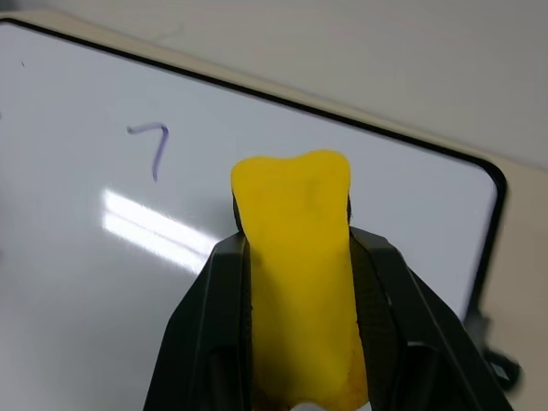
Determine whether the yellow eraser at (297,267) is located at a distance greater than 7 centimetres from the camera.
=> Yes
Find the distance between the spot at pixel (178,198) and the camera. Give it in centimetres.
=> Approx. 16.0 centimetres
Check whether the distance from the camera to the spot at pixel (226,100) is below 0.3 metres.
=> Yes
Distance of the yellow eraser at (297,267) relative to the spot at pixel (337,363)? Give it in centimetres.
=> Approx. 2.4 centimetres
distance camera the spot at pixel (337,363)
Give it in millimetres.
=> Approx. 87 millimetres
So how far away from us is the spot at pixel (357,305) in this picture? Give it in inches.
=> Approx. 3.5 inches
